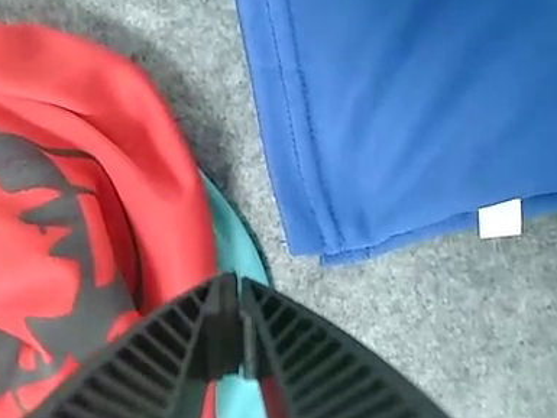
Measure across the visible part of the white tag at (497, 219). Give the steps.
Real size ≈ 1.5 cm
Edge pixels: (478, 219), (523, 219)
Apparent size = 523 - 478 = 45 px
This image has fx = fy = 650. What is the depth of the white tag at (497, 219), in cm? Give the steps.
Depth = focal length · real size / apparent size = 650 · 1.5 / 45 = 21.7 cm
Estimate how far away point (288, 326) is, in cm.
11.7
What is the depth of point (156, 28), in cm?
24.2
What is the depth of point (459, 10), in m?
0.225
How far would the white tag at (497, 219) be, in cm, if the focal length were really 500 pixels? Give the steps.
Depth = focal length · real size / apparent size = 500 · 1.5 / 45 = 16.7 cm
